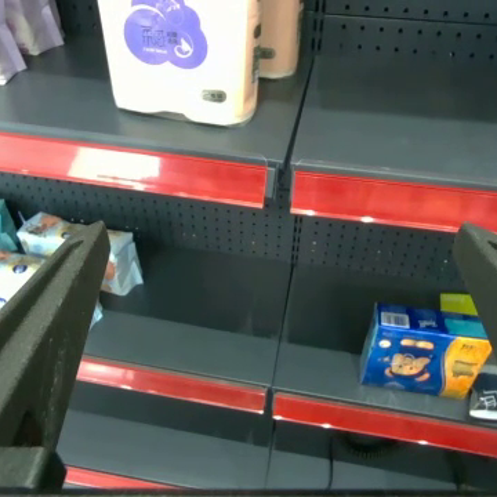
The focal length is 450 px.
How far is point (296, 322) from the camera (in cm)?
75.9
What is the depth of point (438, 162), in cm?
41.8
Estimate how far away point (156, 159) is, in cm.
42.3
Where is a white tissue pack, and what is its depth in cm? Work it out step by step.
Pixel: (178, 42)
Opposite edges: (108, 62), (258, 62)
Size in the image = 258 - 108 = 150 px
Physical size ≈ 14.9 cm
Distance from the camera = focal length * physical size / size in the image = 450 * 14.9 / 150 = 44.7 cm
